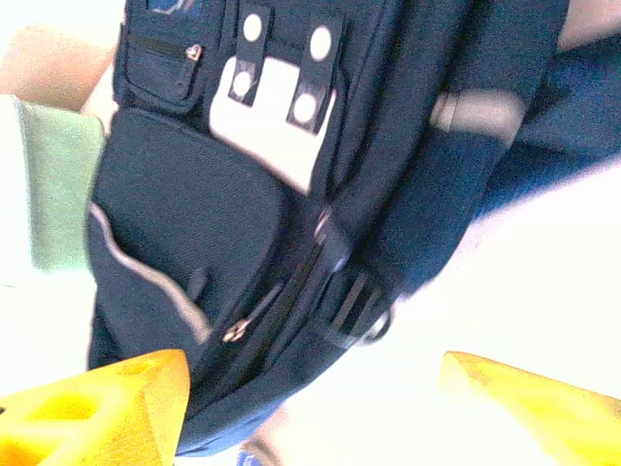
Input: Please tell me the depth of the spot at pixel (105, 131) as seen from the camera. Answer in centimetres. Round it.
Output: 47 cm
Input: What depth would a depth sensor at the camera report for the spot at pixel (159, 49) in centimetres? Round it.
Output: 28 cm
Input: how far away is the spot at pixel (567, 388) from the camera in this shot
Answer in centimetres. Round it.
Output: 7 cm
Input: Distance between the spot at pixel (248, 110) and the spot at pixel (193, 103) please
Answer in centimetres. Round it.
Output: 6 cm
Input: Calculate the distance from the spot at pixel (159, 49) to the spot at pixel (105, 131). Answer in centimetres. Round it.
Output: 23 cm
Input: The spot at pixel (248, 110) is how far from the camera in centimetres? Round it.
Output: 23 cm
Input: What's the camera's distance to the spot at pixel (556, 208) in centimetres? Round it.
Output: 18 cm
